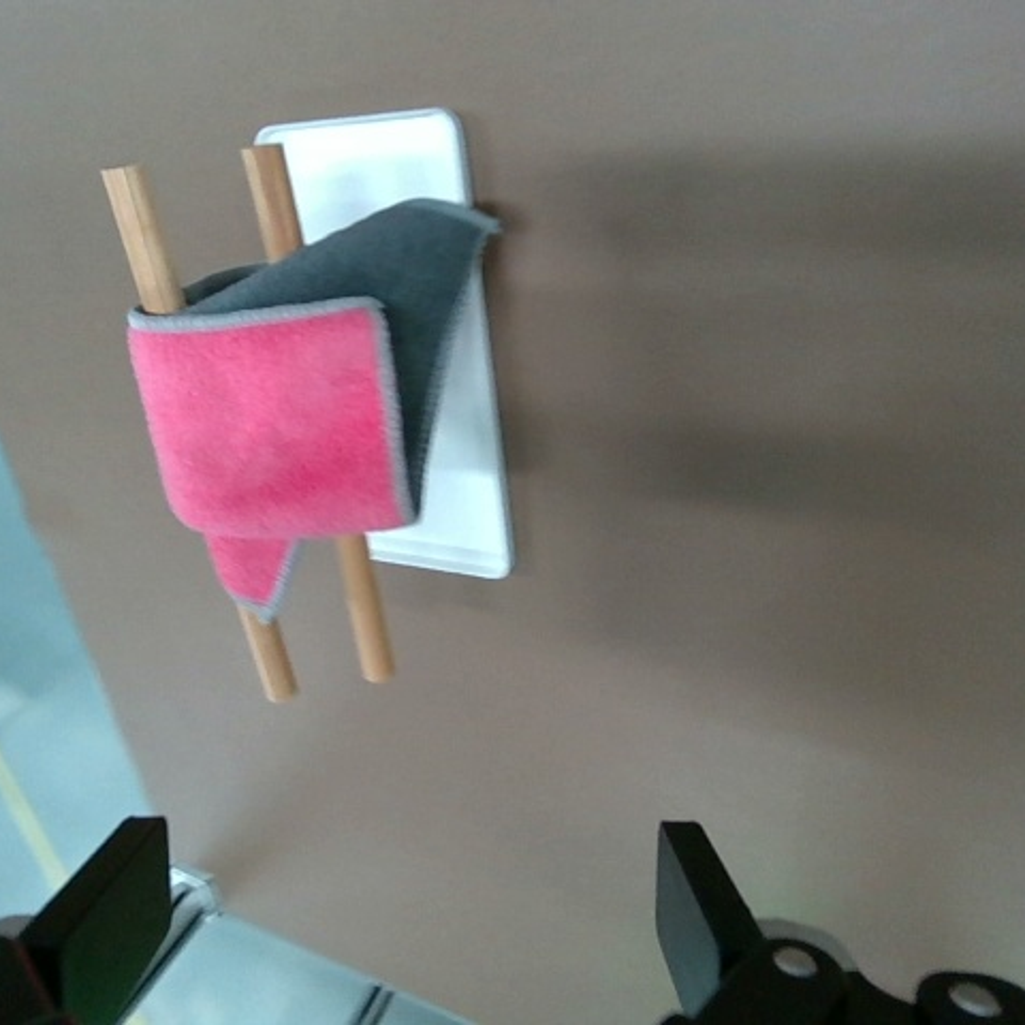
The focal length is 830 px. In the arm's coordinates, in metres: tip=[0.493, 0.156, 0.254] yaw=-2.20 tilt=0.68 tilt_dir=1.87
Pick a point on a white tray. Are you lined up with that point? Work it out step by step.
White tray: at (351, 165)
Spot straight below the gripper: (707, 346)
Error right in the image ≈ -0.171 m
Error up in the image ≈ 0.062 m
Image right, in the arm's axes = (cos(yaw), sin(yaw)) = (cos(-2.20), sin(-2.20)) = (-0.589, -0.808)
Image up, in the arm's axes = (-sin(yaw), cos(yaw)) = (0.808, -0.589)
Move = error right · image right + error up · image up = -0.171 · (-0.589, -0.808) + 0.062 · (0.808, -0.589) = (0.151, 0.102) m
Target = tip + move = (0.493, 0.156) + (0.151, 0.102) = (0.644, 0.258) m
Distance to move = √(0.151² + 0.102²) = 0.182 m
Lined up (within 0.02 m)? 0.182 ≥ 0.02, so no
